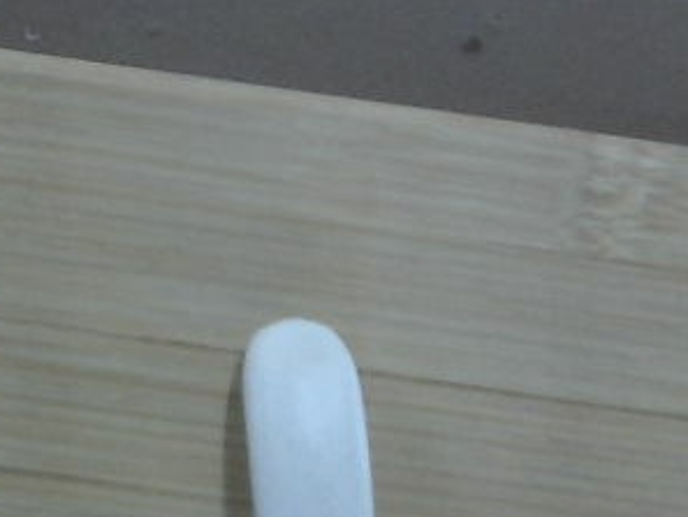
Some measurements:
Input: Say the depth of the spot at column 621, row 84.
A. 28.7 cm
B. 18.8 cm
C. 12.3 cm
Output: B
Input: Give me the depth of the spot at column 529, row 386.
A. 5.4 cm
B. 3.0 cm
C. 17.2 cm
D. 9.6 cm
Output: C
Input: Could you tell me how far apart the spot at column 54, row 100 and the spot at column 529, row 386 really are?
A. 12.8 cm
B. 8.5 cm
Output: B
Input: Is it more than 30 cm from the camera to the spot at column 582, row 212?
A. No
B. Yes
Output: A
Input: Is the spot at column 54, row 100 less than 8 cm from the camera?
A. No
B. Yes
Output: A
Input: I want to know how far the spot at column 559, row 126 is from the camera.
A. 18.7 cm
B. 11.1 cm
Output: A
